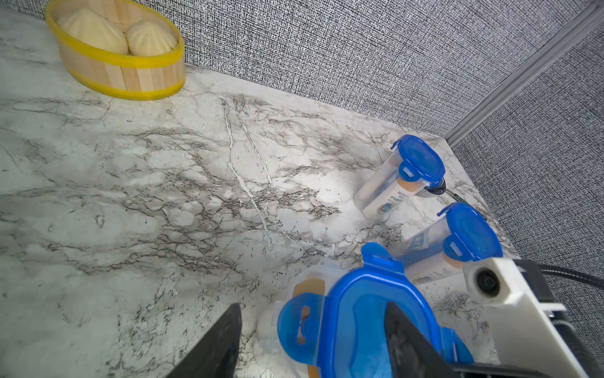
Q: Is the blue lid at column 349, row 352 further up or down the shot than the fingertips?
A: down
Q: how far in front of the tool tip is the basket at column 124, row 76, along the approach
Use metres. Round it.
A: 0.28 metres
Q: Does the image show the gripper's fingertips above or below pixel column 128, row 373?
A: above
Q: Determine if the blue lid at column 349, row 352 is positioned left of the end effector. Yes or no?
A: no
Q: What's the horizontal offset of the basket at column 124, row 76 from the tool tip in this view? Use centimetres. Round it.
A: left 27 centimetres
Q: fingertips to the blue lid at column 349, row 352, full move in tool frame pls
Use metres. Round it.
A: right 0.02 metres, down 0.04 metres, forward 0.01 metres
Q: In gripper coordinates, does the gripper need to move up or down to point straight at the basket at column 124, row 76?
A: up
